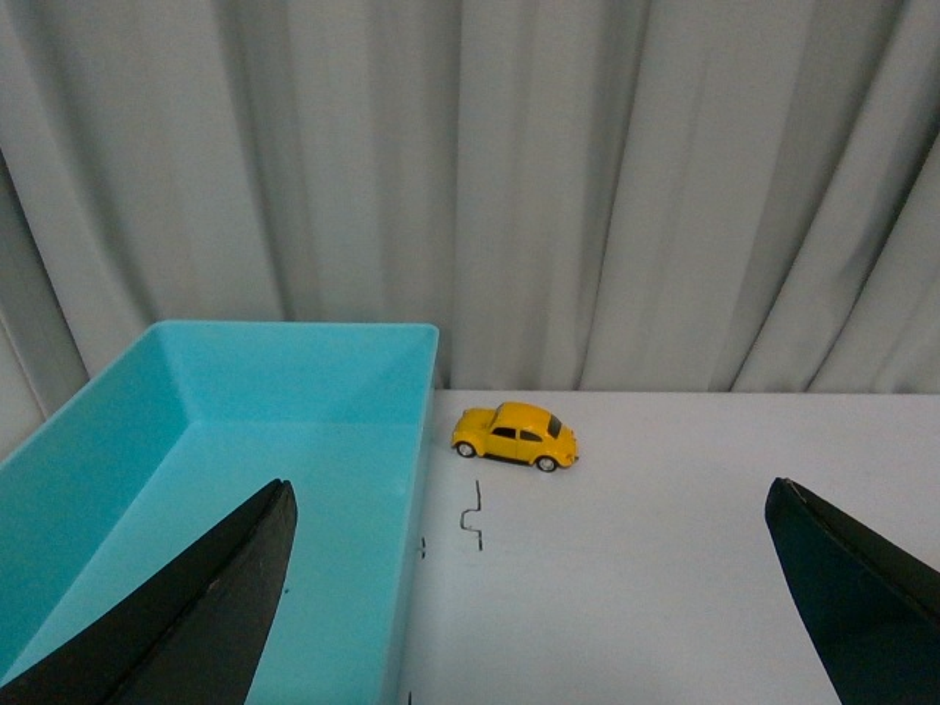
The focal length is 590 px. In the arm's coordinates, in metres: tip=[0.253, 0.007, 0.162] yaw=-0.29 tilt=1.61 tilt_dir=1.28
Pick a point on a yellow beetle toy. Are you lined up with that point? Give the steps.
Yellow beetle toy: pixel (514, 435)
Where the gripper would land if lowered vertically: below the image
Gap right in the image ≈ 0.034 m
Gap up in the image ≈ 0.313 m
Image right, in the arm's axes = (cos(yaw), sin(yaw)) = (cos(-0.29), sin(-0.29)) = (0.958, -0.286)
Image up, in the arm's axes = (-sin(yaw), cos(yaw)) = (0.286, 0.958)
Move = gap right · image right + gap up · image up = 0.034 · (0.958, -0.286) + 0.313 · (0.286, 0.958) = (0.122, 0.290) m
Target = tip + move = (0.253, 0.007) + (0.122, 0.290) = (0.375, 0.297) m
Length of the move = √(0.122² + 0.290²) = 0.315 m
Lined up (within 0.02 m)? 0.315 ≥ 0.02, so no
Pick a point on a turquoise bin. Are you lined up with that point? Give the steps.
Turquoise bin: pixel (222, 470)
Where the gripper would land if lowered vertically: below the image
Gap right in the image ≈ -0.205 m
Gap up in the image ≈ 0.307 m
Image right, in the arm's axes = (cos(yaw), sin(yaw)) = (cos(-0.29), sin(-0.29)) = (0.958, -0.286)
Image up, in the arm's axes = (-sin(yaw), cos(yaw)) = (0.286, 0.958)
Move = gap right · image right + gap up · image up = -0.205 · (0.958, -0.286) + 0.307 · (0.286, 0.958) = (-0.109, 0.353) m
Target = tip + move = (0.253, 0.007) + (-0.109, 0.353) = (0.144, 0.360) m
Length of the move = √((-0.109)² + 0.353²) = 0.369 m
Lined up (within 0.02 m)? 0.369 ≥ 0.02, so no
